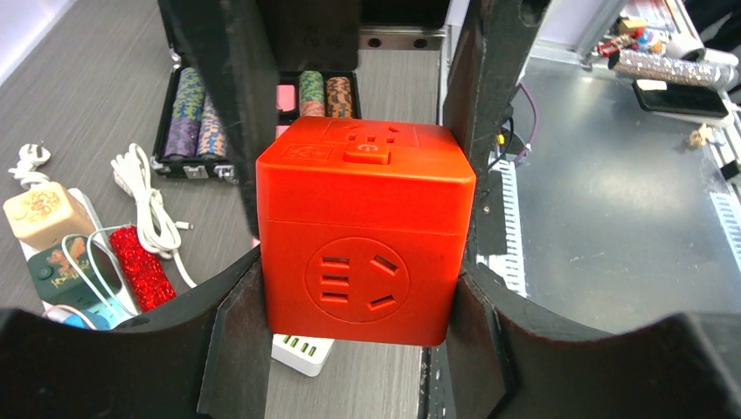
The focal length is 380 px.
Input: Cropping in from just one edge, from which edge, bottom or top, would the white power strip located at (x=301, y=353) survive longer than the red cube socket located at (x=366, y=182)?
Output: top
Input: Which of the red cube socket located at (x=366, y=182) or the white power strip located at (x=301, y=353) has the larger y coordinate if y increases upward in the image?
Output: the red cube socket
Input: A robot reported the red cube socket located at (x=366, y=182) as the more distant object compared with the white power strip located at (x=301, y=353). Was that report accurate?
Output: yes
